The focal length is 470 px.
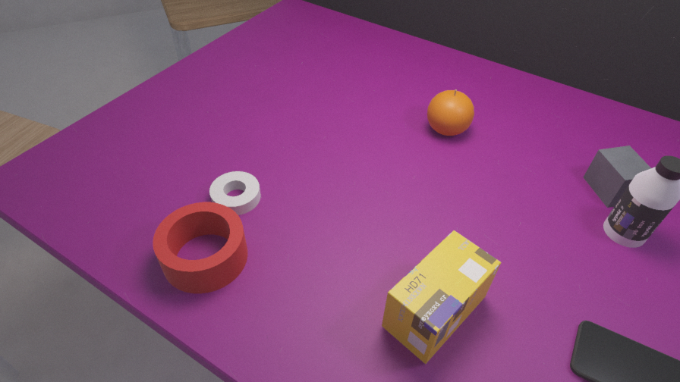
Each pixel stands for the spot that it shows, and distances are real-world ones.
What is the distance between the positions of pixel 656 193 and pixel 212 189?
22.73 inches

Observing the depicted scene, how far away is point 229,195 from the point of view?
2.266ft

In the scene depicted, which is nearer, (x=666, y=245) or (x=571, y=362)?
(x=571, y=362)

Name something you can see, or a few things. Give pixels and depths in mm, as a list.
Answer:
- block (613, 173): 670 mm
- box (439, 295): 497 mm
- bottle (645, 204): 589 mm

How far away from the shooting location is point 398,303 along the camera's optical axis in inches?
19.45

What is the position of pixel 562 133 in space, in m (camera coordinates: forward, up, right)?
(0.809, 0.098, 0.382)

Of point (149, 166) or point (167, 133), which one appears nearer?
point (149, 166)

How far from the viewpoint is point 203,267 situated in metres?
0.547

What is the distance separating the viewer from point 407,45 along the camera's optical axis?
100.1 cm

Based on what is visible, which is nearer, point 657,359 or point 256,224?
point 657,359

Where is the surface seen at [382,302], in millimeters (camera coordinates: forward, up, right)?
(575, -137, 52)

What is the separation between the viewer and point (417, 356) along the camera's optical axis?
0.526 m

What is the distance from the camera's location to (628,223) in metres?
0.619

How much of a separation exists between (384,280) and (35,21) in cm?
246.4

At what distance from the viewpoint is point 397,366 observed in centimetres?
52.1

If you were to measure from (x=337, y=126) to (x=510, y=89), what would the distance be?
350 millimetres

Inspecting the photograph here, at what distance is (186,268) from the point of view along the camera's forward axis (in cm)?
54.5

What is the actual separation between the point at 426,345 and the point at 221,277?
25.2 cm
